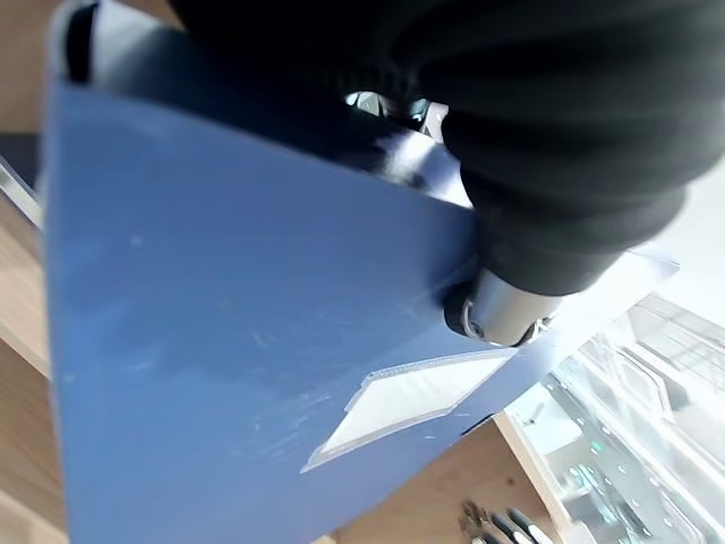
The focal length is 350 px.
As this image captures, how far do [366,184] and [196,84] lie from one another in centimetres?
3.5

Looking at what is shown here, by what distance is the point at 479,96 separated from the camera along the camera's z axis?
0.204ft

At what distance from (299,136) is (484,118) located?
0.036 m

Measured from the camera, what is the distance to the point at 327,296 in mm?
97

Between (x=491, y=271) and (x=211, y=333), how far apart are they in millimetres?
75

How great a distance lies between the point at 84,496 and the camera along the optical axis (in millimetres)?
111

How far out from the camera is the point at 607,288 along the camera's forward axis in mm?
162

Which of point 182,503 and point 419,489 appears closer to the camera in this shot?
point 182,503

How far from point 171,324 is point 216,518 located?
0.444 feet

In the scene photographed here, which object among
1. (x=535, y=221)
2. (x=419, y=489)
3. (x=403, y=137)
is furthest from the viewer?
(x=419, y=489)

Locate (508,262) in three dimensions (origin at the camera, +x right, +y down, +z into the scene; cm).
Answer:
(3.4, -0.7, 8.8)

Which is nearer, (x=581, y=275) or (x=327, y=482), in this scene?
(x=581, y=275)

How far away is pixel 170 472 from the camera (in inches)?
4.88

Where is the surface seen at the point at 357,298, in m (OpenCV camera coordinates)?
(-0.004, 0.002, 0.102)

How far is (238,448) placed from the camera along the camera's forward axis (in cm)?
13.3

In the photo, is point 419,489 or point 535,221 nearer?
point 535,221

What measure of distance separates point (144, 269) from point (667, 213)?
4.08 inches

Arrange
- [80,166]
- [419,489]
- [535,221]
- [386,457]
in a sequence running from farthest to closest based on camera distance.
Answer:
1. [419,489]
2. [386,457]
3. [535,221]
4. [80,166]

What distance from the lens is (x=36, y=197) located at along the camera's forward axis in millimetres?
455

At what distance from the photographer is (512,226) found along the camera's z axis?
3.05 inches

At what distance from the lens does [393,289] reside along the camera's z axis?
10.6 cm

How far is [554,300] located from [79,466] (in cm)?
13.6

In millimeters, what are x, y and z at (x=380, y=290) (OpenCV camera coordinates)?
(3, 0, 104)
